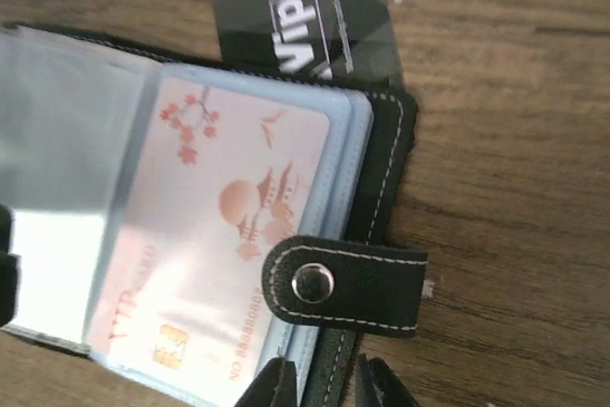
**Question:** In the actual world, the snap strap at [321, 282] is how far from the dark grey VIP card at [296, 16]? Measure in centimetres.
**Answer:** Approx. 8.5 cm

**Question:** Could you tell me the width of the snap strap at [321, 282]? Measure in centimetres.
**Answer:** Approx. 2.1 cm

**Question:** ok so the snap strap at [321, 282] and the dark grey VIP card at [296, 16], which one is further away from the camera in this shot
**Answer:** The dark grey VIP card

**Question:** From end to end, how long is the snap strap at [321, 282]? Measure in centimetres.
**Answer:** Approx. 3.8 cm

